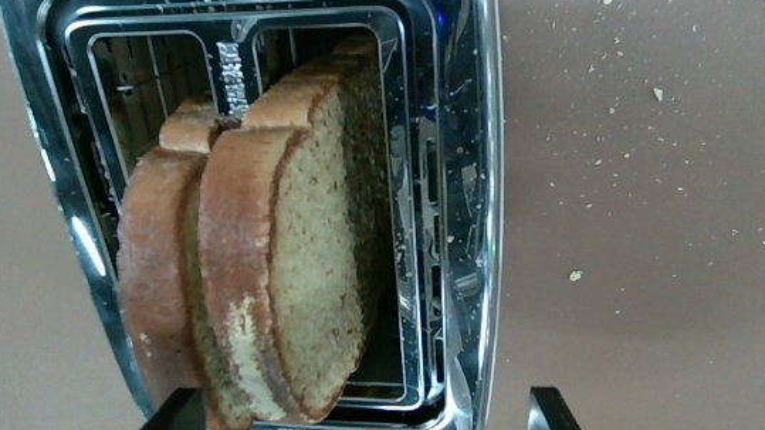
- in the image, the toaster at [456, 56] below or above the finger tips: above
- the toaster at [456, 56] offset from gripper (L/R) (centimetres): 2.5 to the right
